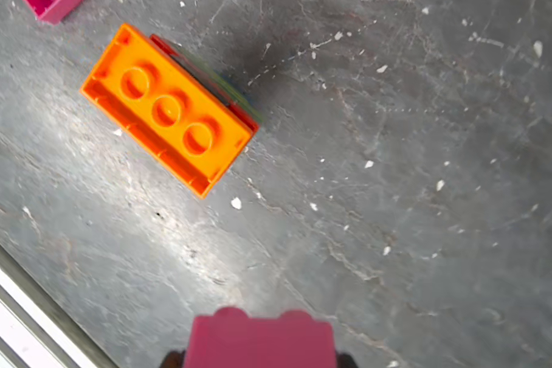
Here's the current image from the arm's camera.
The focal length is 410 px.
Operator: Teleop here, how wide is the orange brick so I can set the jaws? [meters]
Robot: 0.033 metres
Operator: For this image, determine the depth of the orange brick. [meters]
Robot: 0.163 metres
Operator: I'm curious how long the orange brick is. [meters]
Robot: 0.065 metres
